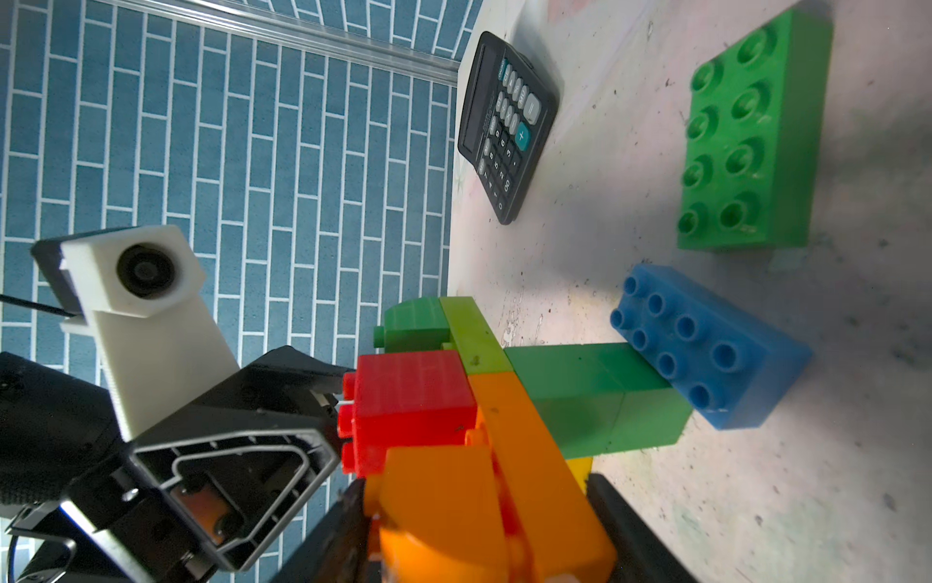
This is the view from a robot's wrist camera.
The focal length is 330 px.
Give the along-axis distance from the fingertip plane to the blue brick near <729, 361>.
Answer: 2.5cm.
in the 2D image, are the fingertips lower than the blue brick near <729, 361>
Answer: Yes.
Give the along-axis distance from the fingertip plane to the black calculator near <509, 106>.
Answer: 28.7cm.
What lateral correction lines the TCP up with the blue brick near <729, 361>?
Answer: Right by 8.3cm.
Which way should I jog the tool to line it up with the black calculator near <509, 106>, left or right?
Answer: Right.
